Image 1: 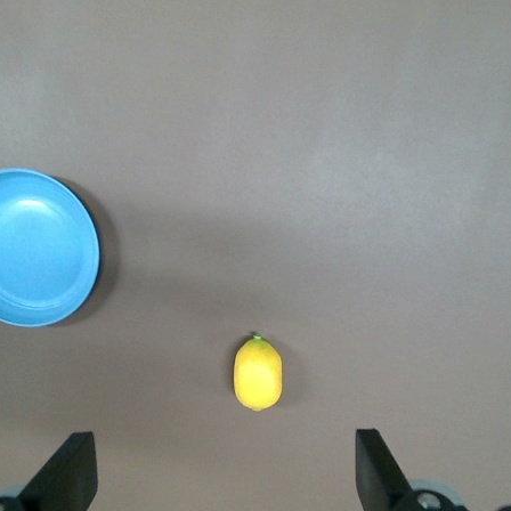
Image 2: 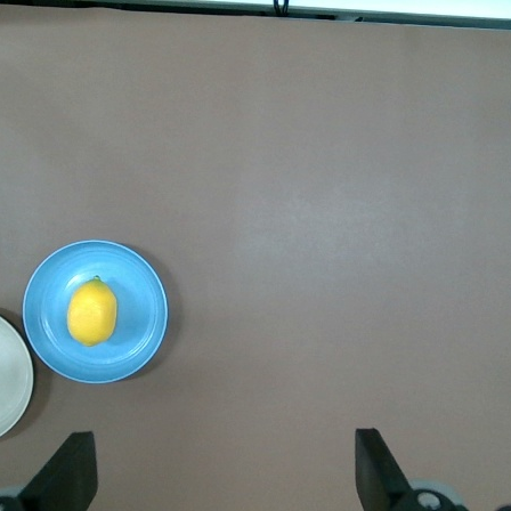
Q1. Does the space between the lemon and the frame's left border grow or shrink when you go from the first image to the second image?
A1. Shrink

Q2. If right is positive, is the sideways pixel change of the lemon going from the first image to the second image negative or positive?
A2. Negative

